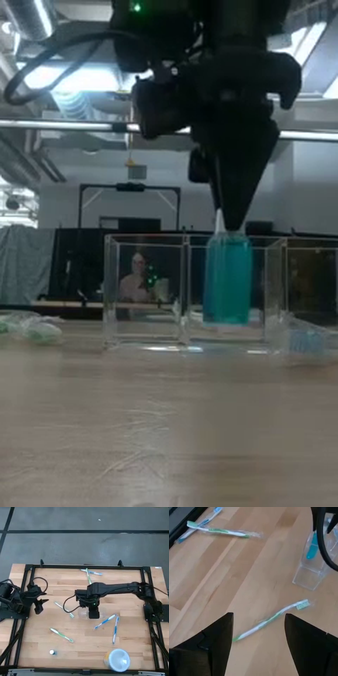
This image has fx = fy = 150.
Project the fingertip-to-green toothbrush located at (270, 620) vector onto the approach axis: how long is it? Answer in a sentence. -> Depth-wise, along the approach, the green toothbrush located at (270, 620) lies in front of the fingers by 18.5 cm.
Determine, in the wrist camera frame, whether the TCP must shift up or down to point straight at the green toothbrush located at (270, 620). Answer in a sentence. -> In my own camera frame, to point at the green toothbrush located at (270, 620) I have to go down.
need to line the fingers up with the green toothbrush located at (270, 620), which way, left or right? Answer in a sentence. -> To reach the green toothbrush located at (270, 620), the hand has to go right.
